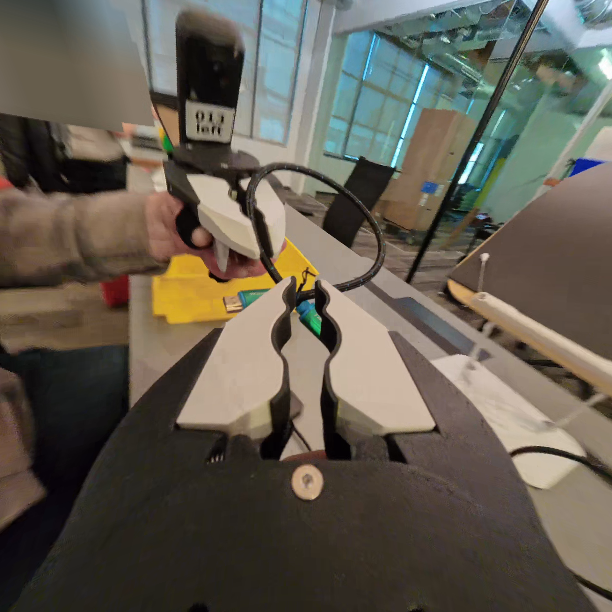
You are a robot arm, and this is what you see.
Out of the point at (x=80, y=323) and the point at (x=229, y=298), closest to the camera is the point at (x=229, y=298).
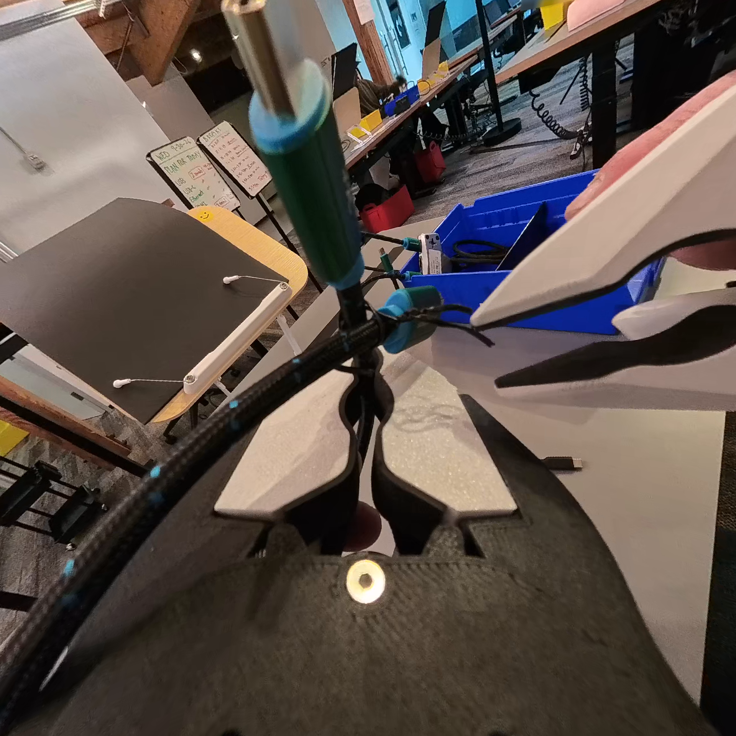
Out of the point at (x=309, y=523) and the point at (x=102, y=204), closest to the camera is the point at (x=309, y=523).
